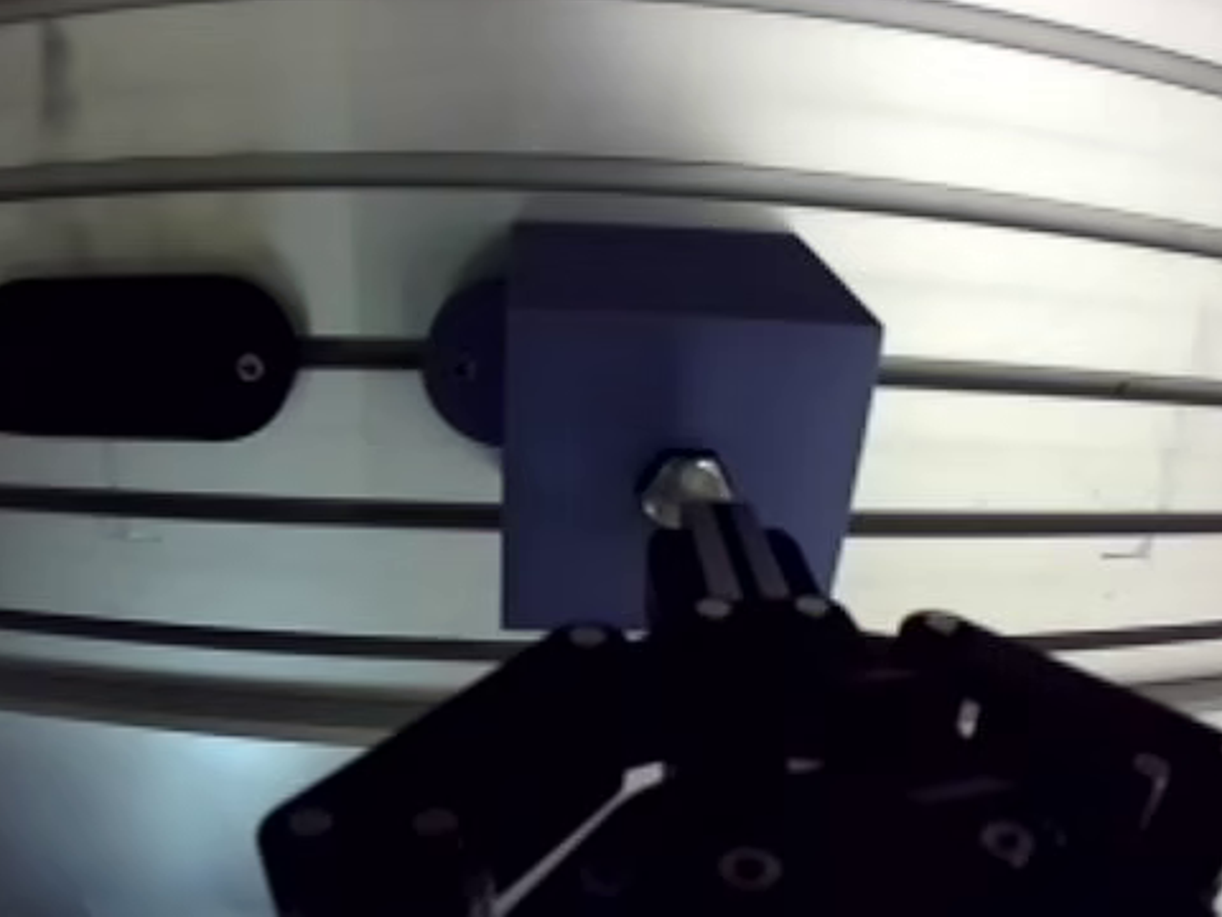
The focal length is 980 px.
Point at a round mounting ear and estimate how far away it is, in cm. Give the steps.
Pixel: (462, 375)
Endpoints: (463, 289), (463, 436)
Apparent size = 436 − 289 = 147 px
Real size ≈ 3.9 cm
Depth = focal length × real size ÷ apparent size = 980 × 3.9 ÷ 147 = 26.0 cm
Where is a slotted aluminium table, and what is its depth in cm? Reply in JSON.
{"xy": [1151, 291], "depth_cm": 25.1}
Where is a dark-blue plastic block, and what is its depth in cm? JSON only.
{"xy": [591, 368], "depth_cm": 18.7}
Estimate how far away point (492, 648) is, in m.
0.311
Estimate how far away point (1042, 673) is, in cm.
11.7
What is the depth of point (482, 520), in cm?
28.8
